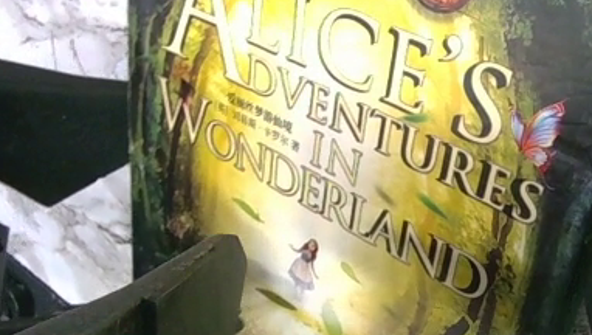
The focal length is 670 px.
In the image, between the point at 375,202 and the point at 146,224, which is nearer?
the point at 375,202

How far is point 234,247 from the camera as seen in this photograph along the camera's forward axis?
0.149 meters

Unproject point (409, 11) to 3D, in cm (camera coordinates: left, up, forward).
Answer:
(-2.5, 3.3, 14.2)

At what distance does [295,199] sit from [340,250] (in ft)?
0.061

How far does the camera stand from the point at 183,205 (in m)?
0.220

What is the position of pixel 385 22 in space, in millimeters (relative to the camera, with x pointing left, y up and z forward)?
(-20, 32, 147)

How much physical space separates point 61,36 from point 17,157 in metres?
0.094

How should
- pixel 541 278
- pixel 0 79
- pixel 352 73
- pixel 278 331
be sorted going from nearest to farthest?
pixel 541 278 < pixel 352 73 < pixel 278 331 < pixel 0 79

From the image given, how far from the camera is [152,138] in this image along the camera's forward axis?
0.221 metres

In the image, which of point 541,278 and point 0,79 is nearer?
point 541,278

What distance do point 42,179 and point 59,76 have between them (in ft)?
0.141

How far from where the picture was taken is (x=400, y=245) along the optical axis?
0.531 ft

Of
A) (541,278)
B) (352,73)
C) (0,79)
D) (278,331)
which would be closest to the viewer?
(541,278)

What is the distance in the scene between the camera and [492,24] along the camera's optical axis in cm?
12.9

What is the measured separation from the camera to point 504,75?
5.10 inches

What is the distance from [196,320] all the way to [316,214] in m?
0.060

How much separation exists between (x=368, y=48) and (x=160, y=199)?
0.101 meters

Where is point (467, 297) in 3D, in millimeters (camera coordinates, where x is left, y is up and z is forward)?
(-40, -30, 152)

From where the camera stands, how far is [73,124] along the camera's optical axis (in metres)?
0.240

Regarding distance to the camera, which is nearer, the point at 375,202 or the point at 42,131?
the point at 375,202

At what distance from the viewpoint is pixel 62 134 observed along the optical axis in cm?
24.2

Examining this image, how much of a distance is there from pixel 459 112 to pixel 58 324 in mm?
84

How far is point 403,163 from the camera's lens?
0.504 ft
